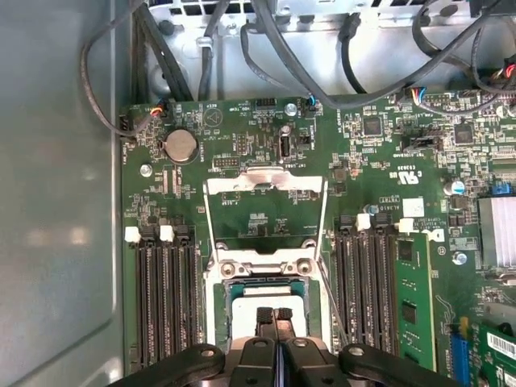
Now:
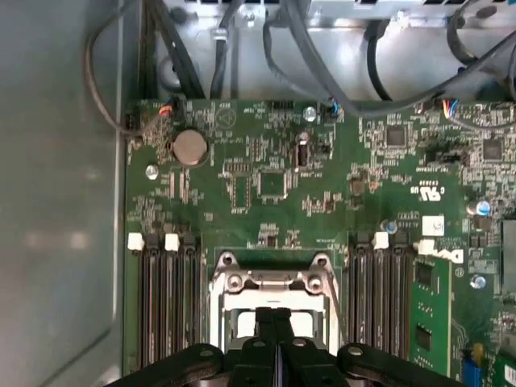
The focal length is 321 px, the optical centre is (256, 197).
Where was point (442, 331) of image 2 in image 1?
[425, 304]
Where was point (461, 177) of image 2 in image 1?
[436, 161]
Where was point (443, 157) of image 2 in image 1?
[416, 141]
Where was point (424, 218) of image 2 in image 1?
[404, 200]
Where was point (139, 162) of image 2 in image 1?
[134, 162]
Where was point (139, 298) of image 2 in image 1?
[138, 290]
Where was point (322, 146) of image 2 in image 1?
[303, 137]
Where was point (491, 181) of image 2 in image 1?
[464, 162]
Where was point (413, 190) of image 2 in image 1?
[392, 175]
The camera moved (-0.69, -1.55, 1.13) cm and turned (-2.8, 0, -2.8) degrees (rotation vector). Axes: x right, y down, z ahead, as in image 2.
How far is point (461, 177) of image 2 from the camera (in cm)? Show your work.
Match in image 1: (436, 161)
Lens distortion: small
With the camera's turn undone = (436, 161) rotated by (2.8, 0, 2.8) degrees = (439, 154)
Disparity in y = 154 - 177 = -23 px
Pixels from centre = 154 - 197 = -43 px
Depth = (focal length × move down - pixels from centre × move ahead) / disparity = (321 × (-1.55) - (-43) × 1.13) / (-23) = (-497.55 - (-48.59)) / (-23) = -448.96 / (-23) = 19.5 cm
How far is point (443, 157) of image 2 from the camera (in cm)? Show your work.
Match in image 1: (416, 141)
Lens distortion: small
With the camera's turn undone = (416, 141) rotated by (2.8, 0, 2.8) degrees = (420, 133)
Disparity in y = 133 - 157 = -24 px
Pixels from centre = 133 - 197 = -64 px
Depth = (focal length × move down - pixels from centre × move ahead) / disparity = (321 × (-1.55) - (-64) × 1.13) / (-24) = (-497.55 - (-72.32)) / (-24) = -425.23 / (-24) = 17.7 cm
